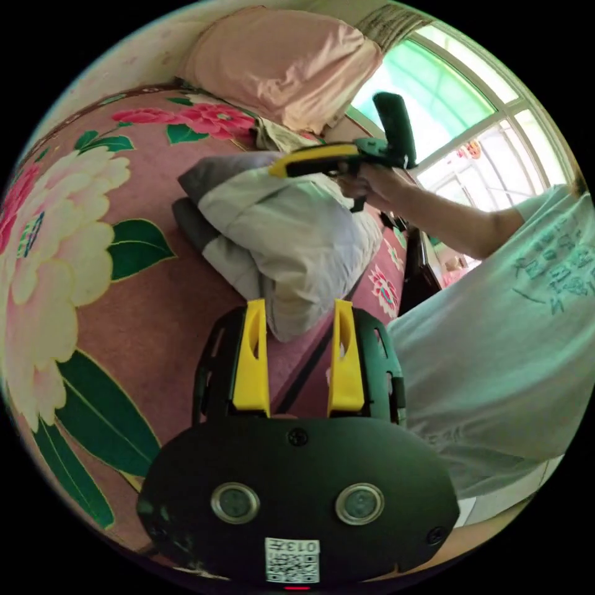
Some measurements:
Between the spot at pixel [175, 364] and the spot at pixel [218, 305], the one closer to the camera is the spot at pixel [175, 364].
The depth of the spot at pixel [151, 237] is 213 mm.
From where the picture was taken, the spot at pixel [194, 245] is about 253 mm away.
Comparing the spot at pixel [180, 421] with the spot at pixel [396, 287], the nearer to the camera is the spot at pixel [180, 421].
